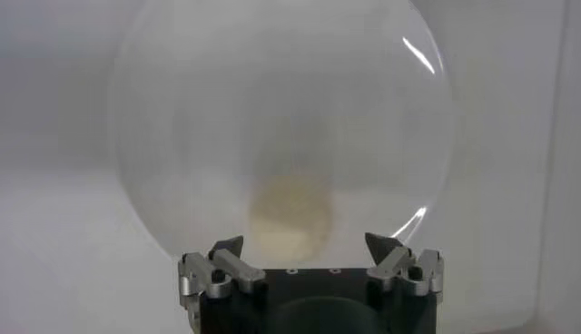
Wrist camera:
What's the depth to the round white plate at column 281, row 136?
about 279 mm
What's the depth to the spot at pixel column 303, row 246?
about 294 mm
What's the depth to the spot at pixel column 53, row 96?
about 236 mm
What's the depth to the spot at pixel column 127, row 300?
about 264 mm
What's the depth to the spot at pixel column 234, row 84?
about 264 mm
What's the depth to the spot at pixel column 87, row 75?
about 240 mm
